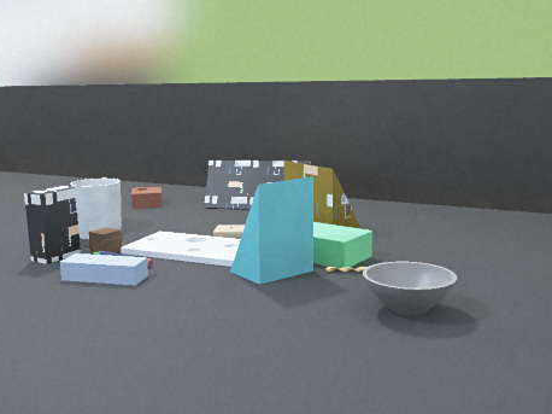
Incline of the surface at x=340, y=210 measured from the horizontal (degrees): 90 degrees
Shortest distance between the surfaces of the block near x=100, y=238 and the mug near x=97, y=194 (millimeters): 54 millimeters
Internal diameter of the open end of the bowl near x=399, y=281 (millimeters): 80 millimeters
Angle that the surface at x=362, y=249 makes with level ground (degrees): 90 degrees
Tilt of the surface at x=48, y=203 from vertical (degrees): 0 degrees
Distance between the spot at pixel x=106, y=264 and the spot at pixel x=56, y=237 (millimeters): 127 millimeters
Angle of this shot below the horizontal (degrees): 12 degrees
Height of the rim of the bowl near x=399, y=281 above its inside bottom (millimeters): 34 millimeters
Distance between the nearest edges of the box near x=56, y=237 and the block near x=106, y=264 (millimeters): 55 millimeters
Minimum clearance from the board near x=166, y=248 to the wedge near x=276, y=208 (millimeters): 5 millimeters
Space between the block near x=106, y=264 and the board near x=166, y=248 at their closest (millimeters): 68 millimeters
